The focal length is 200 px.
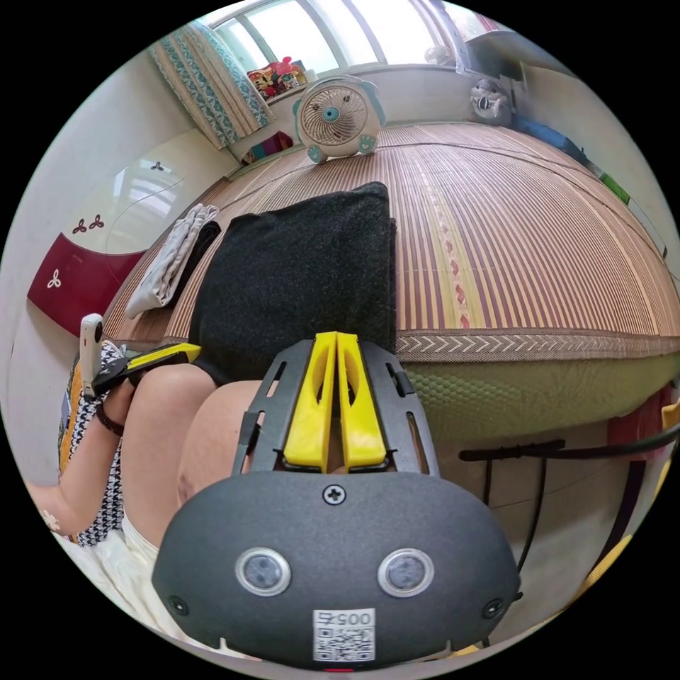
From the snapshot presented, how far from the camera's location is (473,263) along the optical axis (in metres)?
0.222

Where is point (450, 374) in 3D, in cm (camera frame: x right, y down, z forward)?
(11.8, 3.3, 19.5)

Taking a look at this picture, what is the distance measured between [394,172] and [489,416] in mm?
567

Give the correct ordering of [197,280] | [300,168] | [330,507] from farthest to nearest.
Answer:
[300,168] → [197,280] → [330,507]

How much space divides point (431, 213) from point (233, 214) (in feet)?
2.455

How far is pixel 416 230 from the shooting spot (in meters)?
0.278

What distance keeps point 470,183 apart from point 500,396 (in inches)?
16.75

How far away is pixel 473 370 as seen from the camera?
0.185 meters

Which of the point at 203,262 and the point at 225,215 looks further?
the point at 225,215

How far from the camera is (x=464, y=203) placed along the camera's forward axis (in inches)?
10.58

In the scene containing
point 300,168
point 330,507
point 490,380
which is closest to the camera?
point 330,507

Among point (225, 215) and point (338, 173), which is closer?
point (338, 173)

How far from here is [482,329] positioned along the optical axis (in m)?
0.188

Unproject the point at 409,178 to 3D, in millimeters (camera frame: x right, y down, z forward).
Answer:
(161, -390, 358)

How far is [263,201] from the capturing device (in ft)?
1.815

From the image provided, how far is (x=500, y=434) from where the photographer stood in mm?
204

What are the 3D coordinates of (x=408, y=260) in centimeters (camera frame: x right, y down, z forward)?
(9.5, -11.9, 26.0)

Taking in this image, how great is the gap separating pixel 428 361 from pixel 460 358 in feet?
0.114

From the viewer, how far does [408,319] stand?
22.5cm

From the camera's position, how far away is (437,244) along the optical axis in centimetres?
25.5

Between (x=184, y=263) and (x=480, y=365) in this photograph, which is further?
(x=184, y=263)

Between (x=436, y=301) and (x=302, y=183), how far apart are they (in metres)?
0.615

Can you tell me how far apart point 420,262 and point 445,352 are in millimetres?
134
